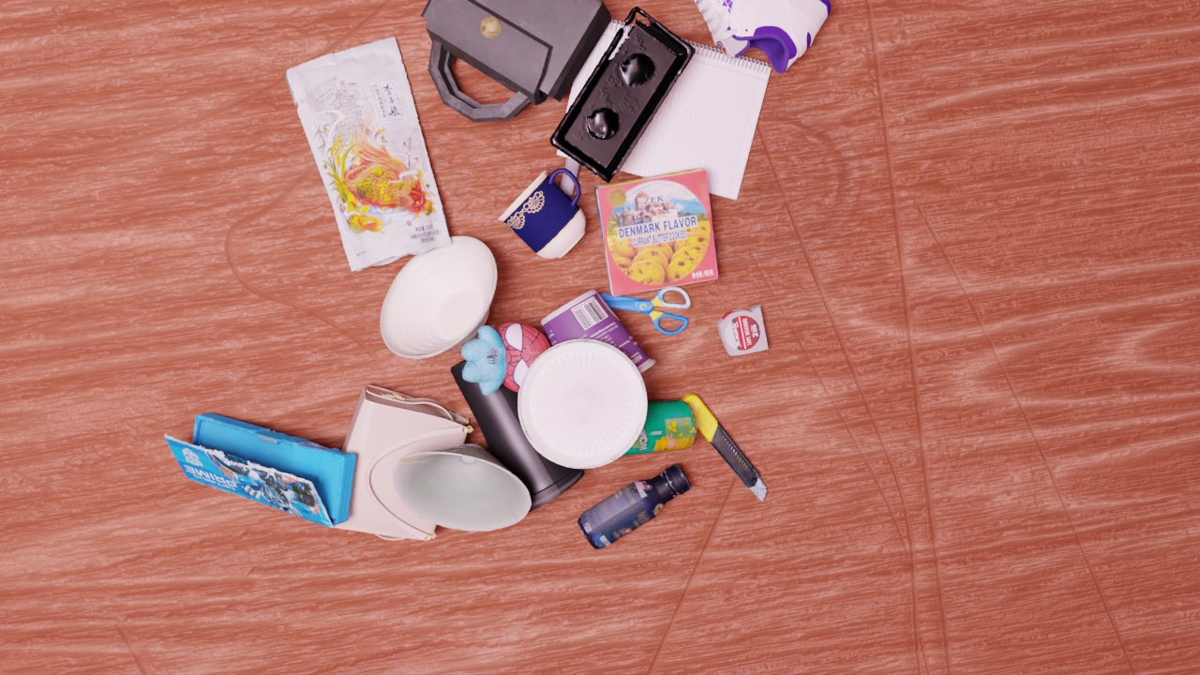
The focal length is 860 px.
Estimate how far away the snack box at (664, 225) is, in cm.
111.7
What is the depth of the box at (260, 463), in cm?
107.0
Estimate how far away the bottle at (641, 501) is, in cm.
117.4
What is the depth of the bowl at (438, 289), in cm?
109.2
